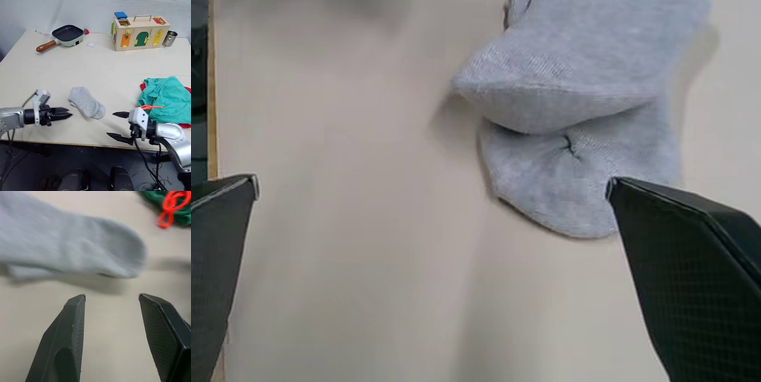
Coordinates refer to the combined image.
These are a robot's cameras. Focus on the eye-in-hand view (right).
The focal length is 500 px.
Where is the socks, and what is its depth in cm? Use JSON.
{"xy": [595, 97], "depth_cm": 18.7}
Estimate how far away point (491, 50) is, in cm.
21.0
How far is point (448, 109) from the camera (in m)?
0.223
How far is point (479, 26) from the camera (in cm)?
26.8
